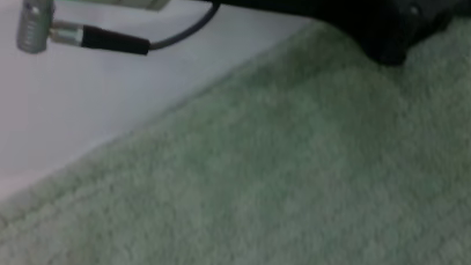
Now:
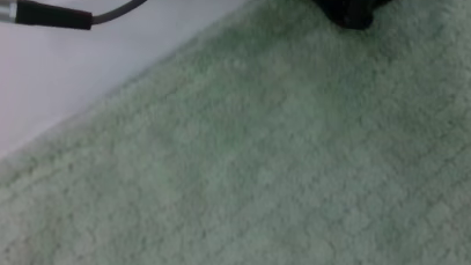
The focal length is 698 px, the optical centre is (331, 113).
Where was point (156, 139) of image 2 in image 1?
[192, 166]
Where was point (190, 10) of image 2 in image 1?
[227, 48]
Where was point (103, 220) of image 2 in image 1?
[140, 238]
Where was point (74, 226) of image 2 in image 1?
[113, 242]
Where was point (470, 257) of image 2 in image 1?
out of view
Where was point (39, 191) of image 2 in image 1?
[82, 208]
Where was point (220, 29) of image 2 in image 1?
[254, 67]
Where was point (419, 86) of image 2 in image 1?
[436, 130]
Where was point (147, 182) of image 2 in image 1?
[182, 205]
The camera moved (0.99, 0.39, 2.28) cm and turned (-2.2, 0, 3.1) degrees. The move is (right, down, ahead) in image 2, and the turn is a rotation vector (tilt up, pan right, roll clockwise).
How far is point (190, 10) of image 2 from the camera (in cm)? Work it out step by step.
Match in image 1: (227, 48)
Lens distortion: small
Without the rotation = (227, 48) rotated by (2.2, 0, -3.1) degrees = (222, 27)
Parallax in x = 222 − 190 = 32 px
Pixels from centre = 222 − 331 = -109 px
Depth = (focal length × move right − pixels from centre × move ahead) / parallax = (698 × 0.99 − (-109) × 2.28) / 32 = (691.02 − (-248.52)) / 32 = 939.54 / 32 = 29.4 cm
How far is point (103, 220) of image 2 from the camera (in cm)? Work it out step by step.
Match in image 1: (140, 238)
Lens distortion: small
Without the rotation = (140, 238) rotated by (2.2, 0, -3.1) degrees = (147, 221)
Parallax in x = 147 − 103 = 44 px
Pixels from centre = 147 − 331 = -184 px
Depth = (focal length × move right − pixels from centre × move ahead) / parallax = (698 × 0.99 − (-184) × 2.28) / 44 = (691.02 − (-419.52)) / 44 = 1110.54 / 44 = 25.2 cm
